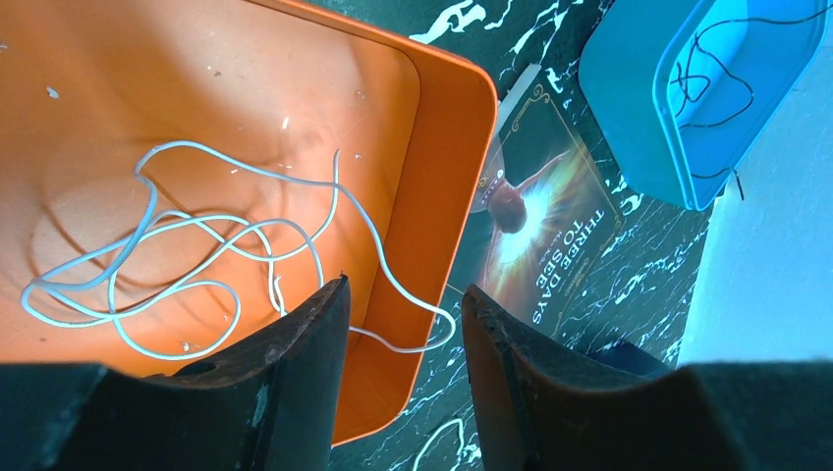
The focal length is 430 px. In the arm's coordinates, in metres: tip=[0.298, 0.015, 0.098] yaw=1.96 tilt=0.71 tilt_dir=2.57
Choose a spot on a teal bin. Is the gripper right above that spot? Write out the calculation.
Teal bin: pixel (681, 149)
Where the gripper would land: (307, 211)
Error right in the picture ≈ 0.240 m
Error up in the picture ≈ 0.005 m
Picture right, in the arm's axes = (cos(yaw), sin(yaw)) = (cos(1.96), sin(1.96)) = (-0.379, 0.925)
Picture up, in the arm's axes = (-sin(yaw), cos(yaw)) = (-0.925, -0.379)
Move = error right × picture right + error up × picture up = 0.240 × (-0.379, 0.925) + 0.005 × (-0.925, -0.379) = (-0.096, 0.220) m
Target = tip + move = (0.298, 0.015) + (-0.096, 0.220) = (0.202, 0.235) m
Length of the move = √((-0.096)² + 0.220²) = 0.240 m
Lined up (within 0.02 m)? 0.240 ≥ 0.02, so no
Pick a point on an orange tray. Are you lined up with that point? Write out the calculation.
Orange tray: pixel (273, 80)
Where the gripper would land: (307, 211)
Error right in the picture ≈ -0.009 m
Error up in the picture ≈ 0.061 m
Picture right, in the arm's axes = (cos(yaw), sin(yaw)) = (cos(1.96), sin(1.96)) = (-0.379, 0.925)
Picture up, in the arm's axes = (-sin(yaw), cos(yaw)) = (-0.925, -0.379)
Move = error right × picture right + error up × picture up = -0.009 × (-0.379, 0.925) + 0.061 × (-0.925, -0.379) = (-0.053, -0.031) m
Target = tip + move = (0.298, 0.015) + (-0.053, -0.031) = (0.245, -0.016) m
Length of the move = √((-0.053)² + (-0.031)²) = 0.061 m
Lined up (within 0.02 m)? 0.061 ≥ 0.02, so no
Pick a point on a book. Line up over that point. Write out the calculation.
Book: pixel (545, 216)
Where the gripper would land: (307, 211)
Error right in the picture ≈ 0.176 m
Error up in the picture ≈ -0.047 m
Picture right, in the arm's axes = (cos(yaw), sin(yaw)) = (cos(1.96), sin(1.96)) = (-0.379, 0.925)
Picture up, in the arm's axes = (-sin(yaw), cos(yaw)) = (-0.925, -0.379)
Move = error right × picture right + error up × picture up = 0.176 × (-0.379, 0.925) + (-0.047) × (-0.925, -0.379) = (-0.023, 0.181) m
Target = tip + move = (0.298, 0.015) + (-0.023, 0.181) = (0.275, 0.196) m
Length of the move = √((-0.023)² + 0.181²) = 0.182 m
Lined up to begin with (within 0.02 m)? 0.182 ≥ 0.02, so no
